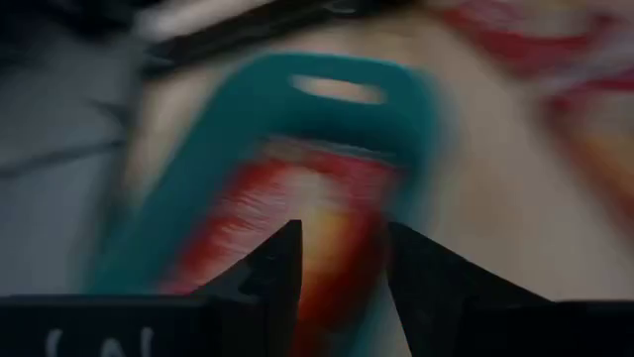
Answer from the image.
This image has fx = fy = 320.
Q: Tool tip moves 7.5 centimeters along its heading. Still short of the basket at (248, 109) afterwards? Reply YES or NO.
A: YES.
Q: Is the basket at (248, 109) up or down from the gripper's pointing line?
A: Up.
